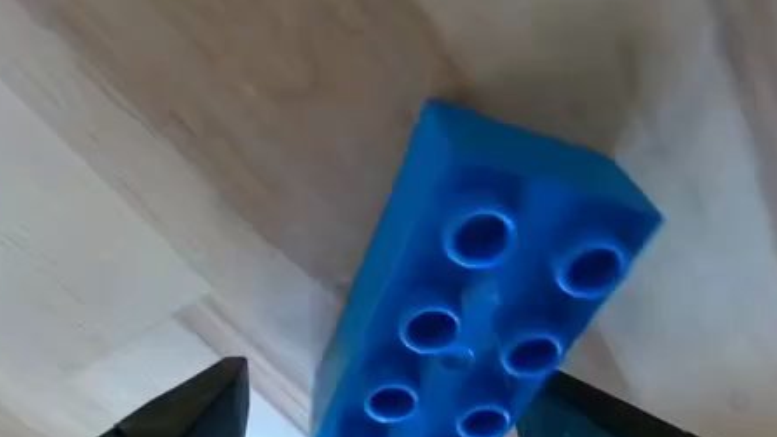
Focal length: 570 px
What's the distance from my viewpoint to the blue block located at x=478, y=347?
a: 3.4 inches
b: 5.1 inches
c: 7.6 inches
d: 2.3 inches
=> a
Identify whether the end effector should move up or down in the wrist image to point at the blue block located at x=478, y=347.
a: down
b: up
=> b
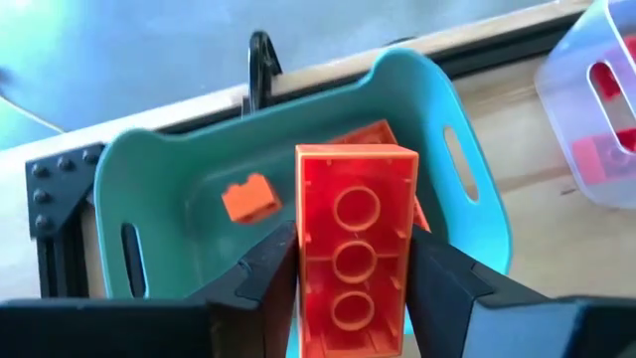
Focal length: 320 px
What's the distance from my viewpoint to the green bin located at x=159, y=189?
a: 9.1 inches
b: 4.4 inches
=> a
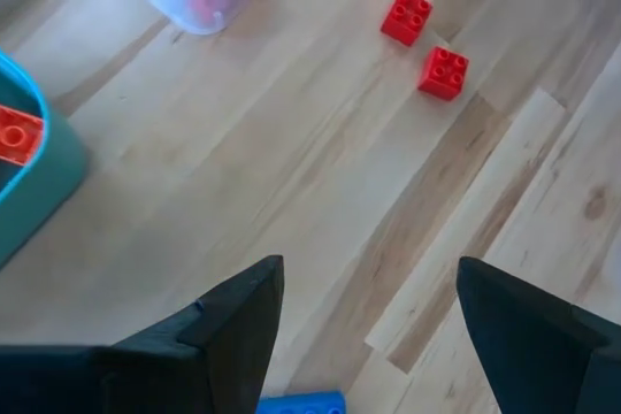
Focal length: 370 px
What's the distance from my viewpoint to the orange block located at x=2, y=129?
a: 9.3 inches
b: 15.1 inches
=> a
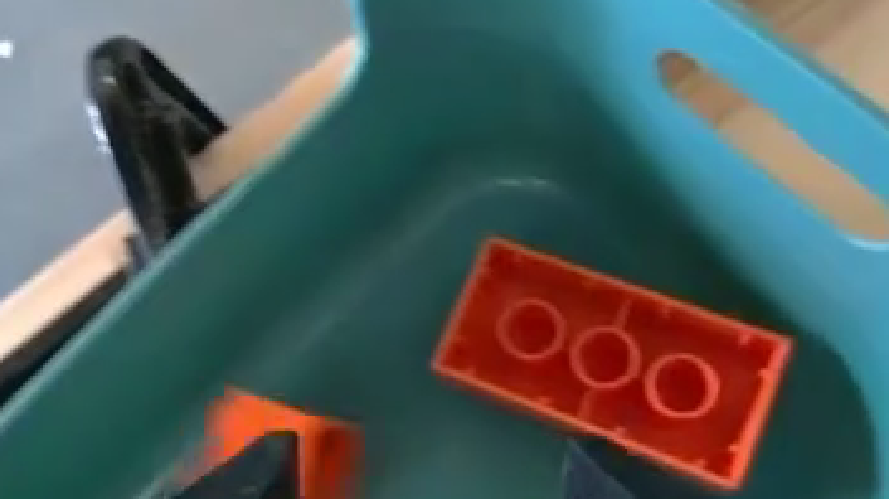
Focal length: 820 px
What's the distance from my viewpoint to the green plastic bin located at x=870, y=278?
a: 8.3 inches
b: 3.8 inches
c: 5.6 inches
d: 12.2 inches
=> c
